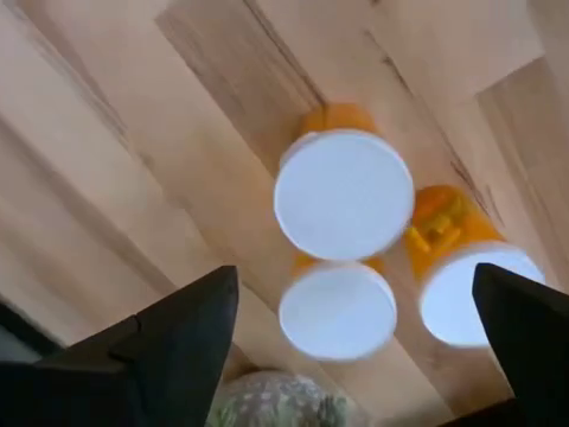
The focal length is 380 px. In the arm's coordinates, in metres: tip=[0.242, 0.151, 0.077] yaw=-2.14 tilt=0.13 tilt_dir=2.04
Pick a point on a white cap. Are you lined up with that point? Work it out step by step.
White cap: pixel (337, 310)
Spot straight below the gripper: (360, 231)
Gap right in the image ≈ -0.007 m
Gap up in the image ≈ -0.033 m
Image right, in the arm's axes = (cos(yaw), sin(yaw)) = (cos(-2.14), sin(-2.14)) = (-0.539, -0.842)
Image up, in the arm's axes = (-sin(yaw), cos(yaw)) = (0.842, -0.539)
Move = gap right * image right + gap up * image up = -0.007 * (-0.539, -0.842) + (-0.033) * (0.842, -0.539) = (-0.024, 0.024) m
Goal = tip + move = (0.242, 0.151) + (-0.024, 0.024) = (0.218, 0.175) m
Distance to move = sqrt((-0.024)^2 + 0.024^2) = 0.034 m
Lined up (within 0.02 m)? 0.034 >= 0.02, so no
